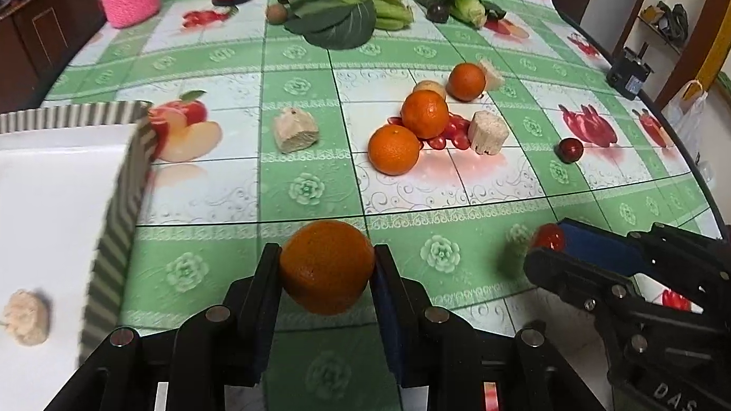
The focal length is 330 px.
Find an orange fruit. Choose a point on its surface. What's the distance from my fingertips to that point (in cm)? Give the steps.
Where the fingertips would meet: at (324, 262), depth ~ 13.1 cm
Orange fruit: at (327, 262), depth ~ 9.9 cm
Forward = object depth - fingertip depth = 9.9 - 13.1 = -3.2 cm
Right of the fingertips ~ 0.1 cm
Down from the fingertips ~ -0.8 cm
Distance = sqrt(forward**2 + right**2 + down**2) = sqrt((-3.2)**2 + 0.1**2 + (-0.8)**2) = 3.3 cm
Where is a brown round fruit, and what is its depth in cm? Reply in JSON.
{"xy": [277, 12], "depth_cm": 30.1}
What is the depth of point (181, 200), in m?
0.179
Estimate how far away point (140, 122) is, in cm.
16.9
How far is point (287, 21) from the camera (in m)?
0.309
